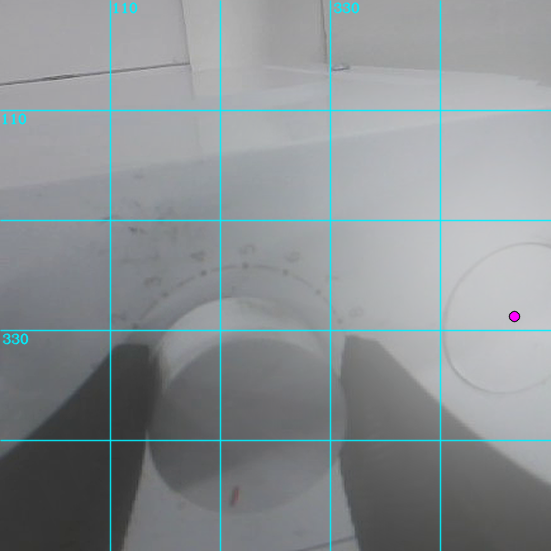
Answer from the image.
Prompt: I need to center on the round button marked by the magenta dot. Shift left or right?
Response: right

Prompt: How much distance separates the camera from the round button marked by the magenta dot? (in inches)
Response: about 5.5 inches

